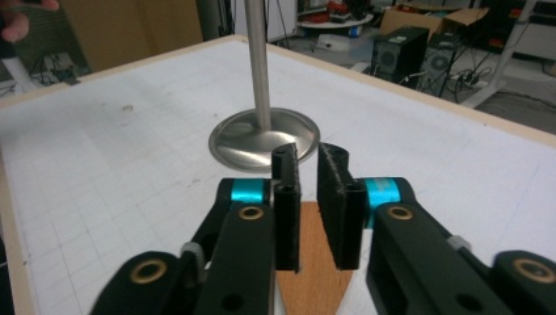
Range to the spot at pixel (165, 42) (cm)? Around 192.0 cm.
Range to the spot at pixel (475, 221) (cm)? Around 25.8 cm.
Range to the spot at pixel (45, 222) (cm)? Around 28.4 cm.
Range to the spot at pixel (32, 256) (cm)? Around 25.4 cm.
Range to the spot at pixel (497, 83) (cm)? Around 165.6 cm.
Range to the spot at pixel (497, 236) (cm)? Around 24.4 cm.
